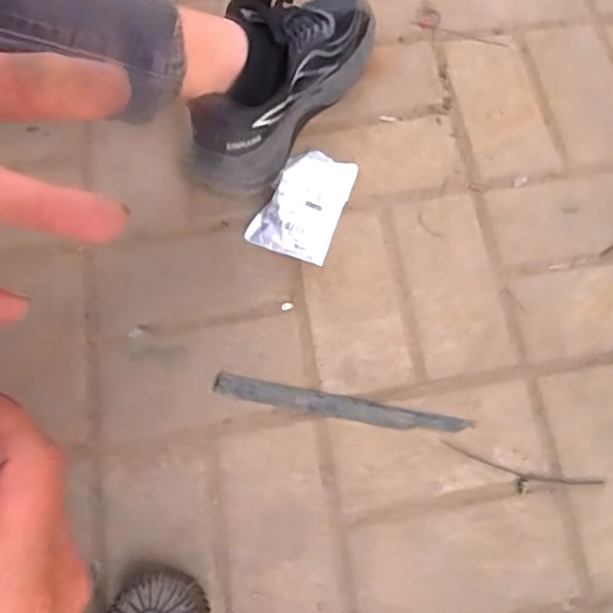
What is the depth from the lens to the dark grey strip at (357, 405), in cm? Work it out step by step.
Edges: (214, 384), (465, 430)
Real size across the line of sight ~ 23.3 cm
Size in the image = sqrt((465 - 214)**2 + (430 - 384)**2) = 255 px
Focal length ~ 590 px
Distance = focal length * real size / size in the image = 590 * 23.3 / 255 = 53.9 cm
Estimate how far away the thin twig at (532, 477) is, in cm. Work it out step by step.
Edges: (442, 442), (604, 482)
Real size across the line of sight ~ 14.9 cm
Size in the image = sqrt((604 - 442)**2 + (482 - 442)**2) = 167 px
Distance = focal length * real size / size in the image = 590 * 14.9 / 167 = 52.6 cm
